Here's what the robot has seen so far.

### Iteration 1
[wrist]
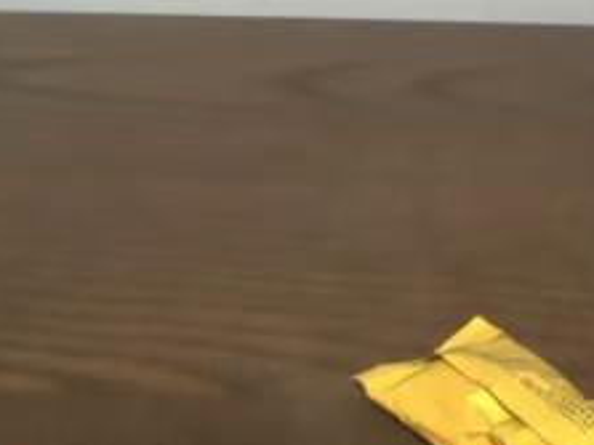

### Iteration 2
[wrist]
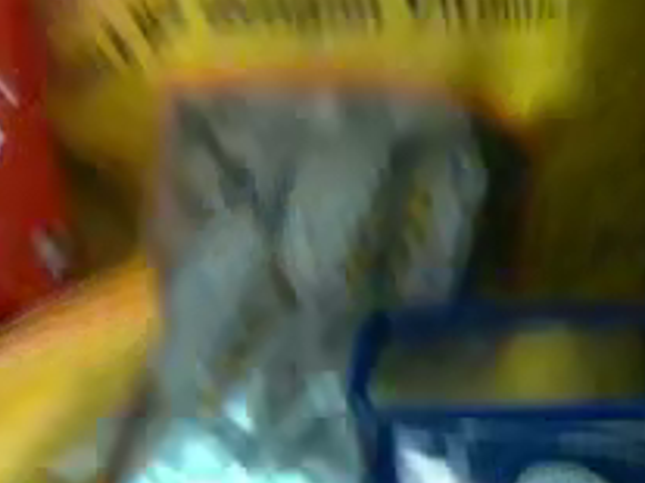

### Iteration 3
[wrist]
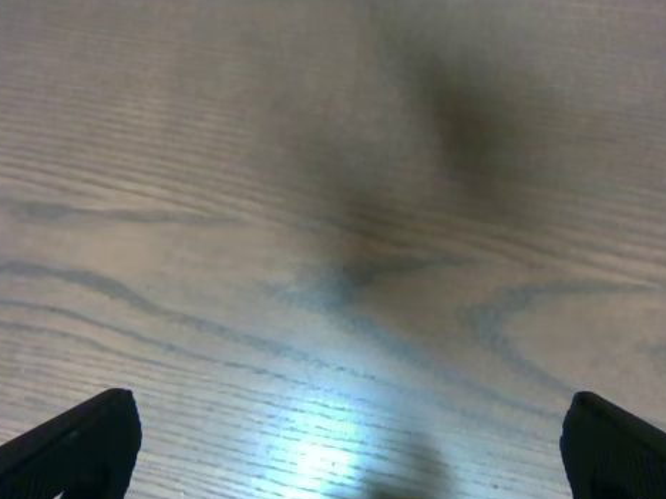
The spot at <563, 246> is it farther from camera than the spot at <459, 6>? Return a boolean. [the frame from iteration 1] False
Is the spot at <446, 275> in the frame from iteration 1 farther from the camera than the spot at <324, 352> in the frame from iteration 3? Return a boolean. True
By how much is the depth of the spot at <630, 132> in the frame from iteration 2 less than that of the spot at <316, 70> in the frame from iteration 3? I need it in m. 0.180 meters.
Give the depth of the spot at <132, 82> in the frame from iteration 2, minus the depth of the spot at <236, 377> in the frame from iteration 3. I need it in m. -0.159 meters.
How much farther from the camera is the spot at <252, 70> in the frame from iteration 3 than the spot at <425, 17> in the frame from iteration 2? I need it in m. 0.201 meters.
